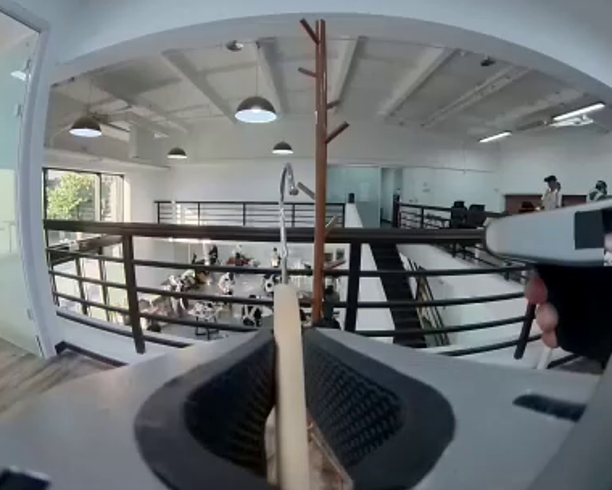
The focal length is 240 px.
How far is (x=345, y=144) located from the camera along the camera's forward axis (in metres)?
6.12

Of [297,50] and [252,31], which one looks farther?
[297,50]

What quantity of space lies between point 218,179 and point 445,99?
6.25 metres

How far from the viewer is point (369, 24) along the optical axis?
104.0 cm

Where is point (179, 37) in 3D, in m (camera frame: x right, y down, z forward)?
(-0.756, -1.248, 1.032)

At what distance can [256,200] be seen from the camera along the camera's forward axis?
6571 millimetres

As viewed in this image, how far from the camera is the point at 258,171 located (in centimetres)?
638.6

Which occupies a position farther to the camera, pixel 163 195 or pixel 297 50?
pixel 163 195

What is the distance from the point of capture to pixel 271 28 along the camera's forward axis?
3.485 feet

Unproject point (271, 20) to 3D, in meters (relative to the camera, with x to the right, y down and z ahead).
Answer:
(-0.168, -1.237, 0.994)

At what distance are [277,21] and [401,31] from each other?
743mm

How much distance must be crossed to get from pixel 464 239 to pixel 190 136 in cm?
687.6

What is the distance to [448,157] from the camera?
6.12 m

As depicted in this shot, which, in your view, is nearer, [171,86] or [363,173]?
[171,86]

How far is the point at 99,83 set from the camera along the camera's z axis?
9.178ft

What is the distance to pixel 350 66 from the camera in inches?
159.00

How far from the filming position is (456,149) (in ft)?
19.87

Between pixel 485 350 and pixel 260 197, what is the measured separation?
19.916 feet

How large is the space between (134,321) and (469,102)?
22.235 ft

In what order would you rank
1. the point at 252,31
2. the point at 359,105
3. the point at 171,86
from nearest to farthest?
the point at 252,31
the point at 171,86
the point at 359,105

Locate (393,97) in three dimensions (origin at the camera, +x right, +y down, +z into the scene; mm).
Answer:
(2200, -3490, 5078)

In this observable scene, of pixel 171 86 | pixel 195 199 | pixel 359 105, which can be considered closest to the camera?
pixel 171 86

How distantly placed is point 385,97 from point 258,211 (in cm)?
458.1
